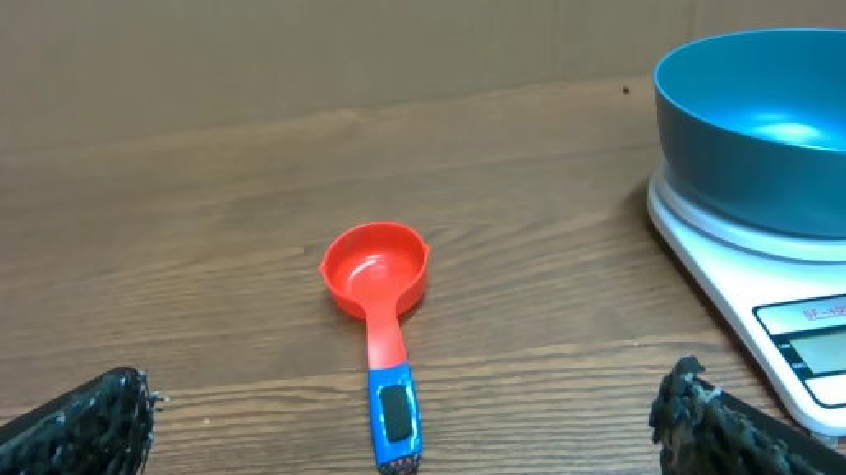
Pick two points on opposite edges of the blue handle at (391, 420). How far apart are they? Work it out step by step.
Actual size ≈ 2.2 cm
Edge pixels: (372, 423), (420, 418)
Size in the image = √((420 - 372)² + (423 - 418)²) = 48 px
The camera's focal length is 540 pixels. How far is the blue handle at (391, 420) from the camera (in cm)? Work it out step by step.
Distance = focal length × actual size / size in the image = 540 × 2.2 / 48 = 24.8 cm
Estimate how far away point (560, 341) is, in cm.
29.2
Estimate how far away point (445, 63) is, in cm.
57.4
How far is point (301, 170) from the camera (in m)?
0.492
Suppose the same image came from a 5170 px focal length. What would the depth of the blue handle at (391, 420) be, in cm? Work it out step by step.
Distance = focal length × actual size / size in the image = 5170 × 2.2 / 48 = 237.0 cm
